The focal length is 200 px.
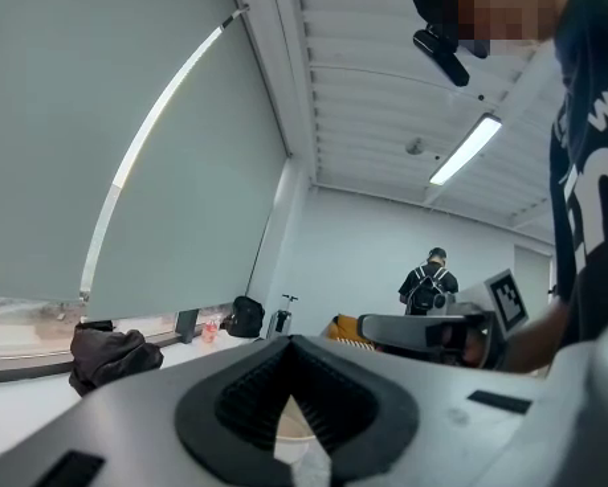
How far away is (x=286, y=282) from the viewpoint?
311.1cm

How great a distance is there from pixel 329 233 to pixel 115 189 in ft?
9.623

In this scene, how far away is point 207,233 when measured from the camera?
3.942 feet

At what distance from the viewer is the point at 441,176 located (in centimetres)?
207.8

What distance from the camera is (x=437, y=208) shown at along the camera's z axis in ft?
10.148

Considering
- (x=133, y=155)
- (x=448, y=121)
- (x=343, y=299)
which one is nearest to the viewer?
(x=133, y=155)

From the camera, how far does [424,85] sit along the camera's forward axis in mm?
1390

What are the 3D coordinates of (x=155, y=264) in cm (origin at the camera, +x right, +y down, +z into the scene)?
(-71.0, 10.1, 80.6)

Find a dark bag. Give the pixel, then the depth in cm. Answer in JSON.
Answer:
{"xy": [113, 355], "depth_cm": 52.4}

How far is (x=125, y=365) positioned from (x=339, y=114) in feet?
8.948

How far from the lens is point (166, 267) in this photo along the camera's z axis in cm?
88.6

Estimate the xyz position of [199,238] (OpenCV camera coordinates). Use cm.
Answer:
(-64.6, -2.9, 113.1)

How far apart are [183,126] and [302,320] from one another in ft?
9.414

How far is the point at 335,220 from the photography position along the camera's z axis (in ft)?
10.826

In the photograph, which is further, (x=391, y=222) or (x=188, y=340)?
(x=391, y=222)

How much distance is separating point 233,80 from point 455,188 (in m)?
3.330

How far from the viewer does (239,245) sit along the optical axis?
1715 millimetres

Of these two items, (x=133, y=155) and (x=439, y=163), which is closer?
(x=133, y=155)
